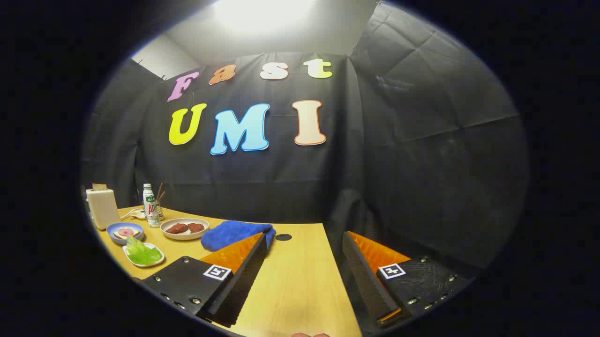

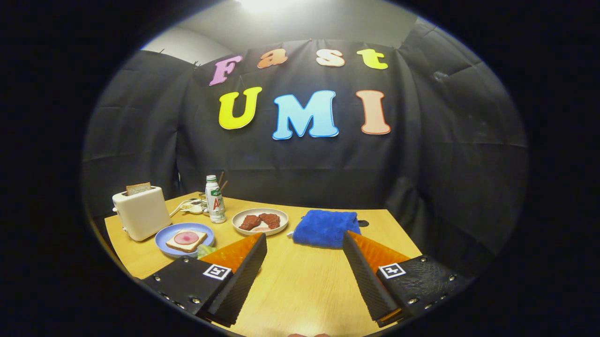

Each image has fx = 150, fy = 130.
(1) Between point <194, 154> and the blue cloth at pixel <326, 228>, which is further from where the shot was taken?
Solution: point <194, 154>
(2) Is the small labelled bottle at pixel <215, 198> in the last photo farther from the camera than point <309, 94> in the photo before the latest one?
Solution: No
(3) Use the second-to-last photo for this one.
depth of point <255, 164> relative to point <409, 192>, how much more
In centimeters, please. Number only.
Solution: 24.3
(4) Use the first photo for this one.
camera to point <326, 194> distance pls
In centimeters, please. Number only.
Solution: 78.4
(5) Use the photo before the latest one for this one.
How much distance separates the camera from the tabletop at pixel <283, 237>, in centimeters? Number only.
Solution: 49.0
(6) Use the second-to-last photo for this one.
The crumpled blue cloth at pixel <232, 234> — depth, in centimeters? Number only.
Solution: 35.6
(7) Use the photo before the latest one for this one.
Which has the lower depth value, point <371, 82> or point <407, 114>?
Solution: point <407, 114>
